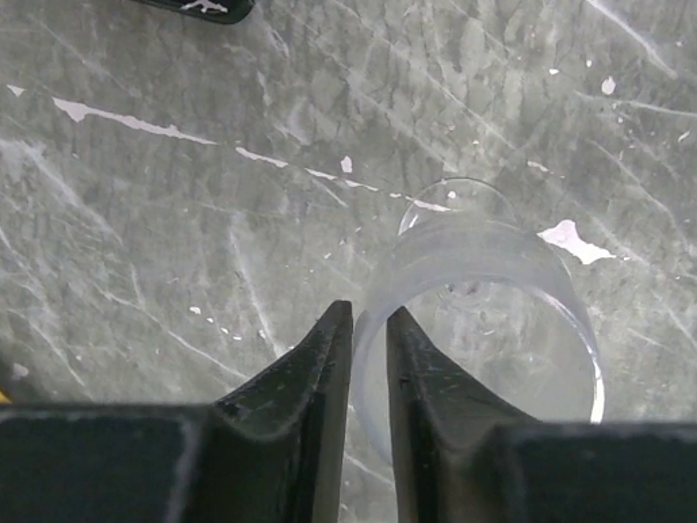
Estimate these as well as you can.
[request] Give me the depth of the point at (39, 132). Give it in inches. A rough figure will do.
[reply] 13 in
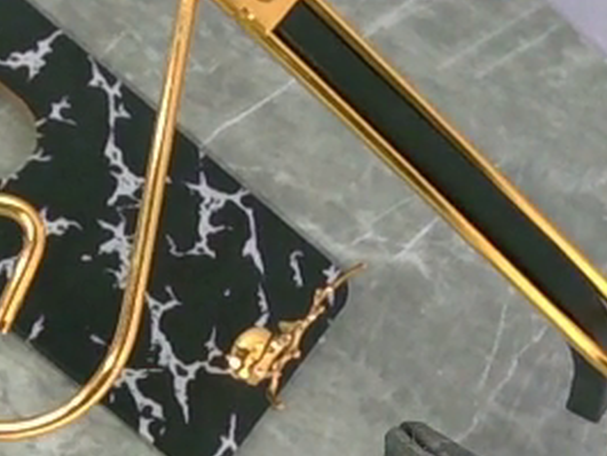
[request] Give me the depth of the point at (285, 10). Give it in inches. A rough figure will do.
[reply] 9 in
